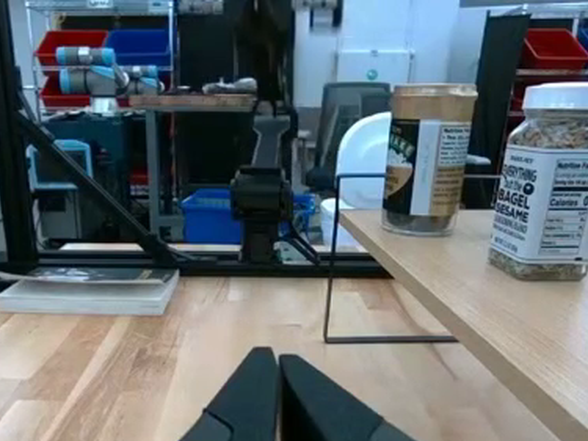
> If a vertical crop line were drawn between the tan-lidded jar at pixel <431, 107> and the white lid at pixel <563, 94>, which side, left or right, should you keep to retain the tan-lidded jar at pixel <431, 107>? Return JSON.
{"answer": "left"}
> Which appears later when sweeping across the photo from right to left, the white lid or the tan-lidded jar at pixel <431, 107>? Return JSON.
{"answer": "the tan-lidded jar"}
